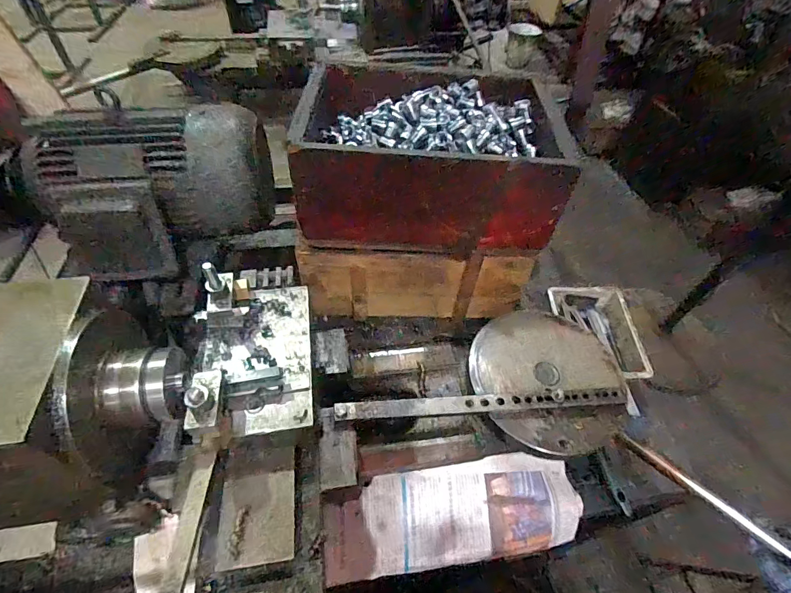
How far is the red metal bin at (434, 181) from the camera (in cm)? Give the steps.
Opposite edges: (287, 152), (581, 168)
Physical span ≈ 43.2 cm
Apparent span = √((581 - 287)² + (168 - 152)²) = 294 px
Focal length ≈ 410 px
Distance = focal length × physical span / apparent span = 410 × 43.2 / 294 = 60.2 cm
